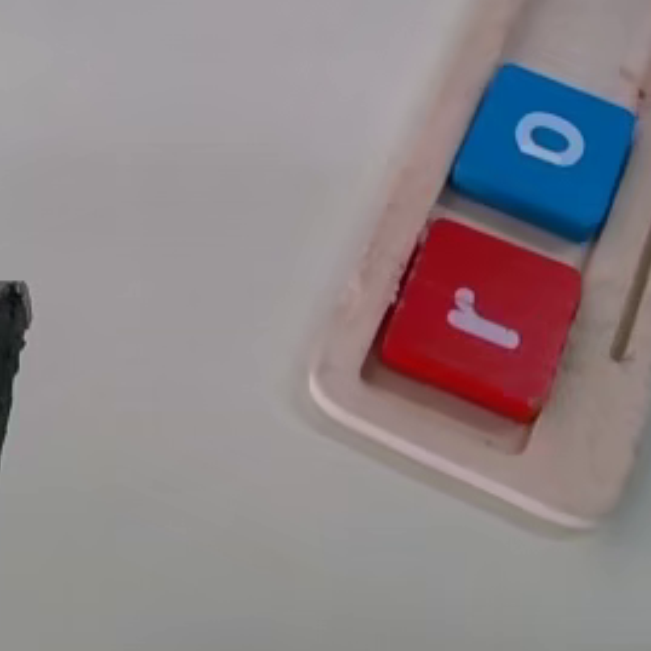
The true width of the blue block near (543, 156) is 3.1cm.
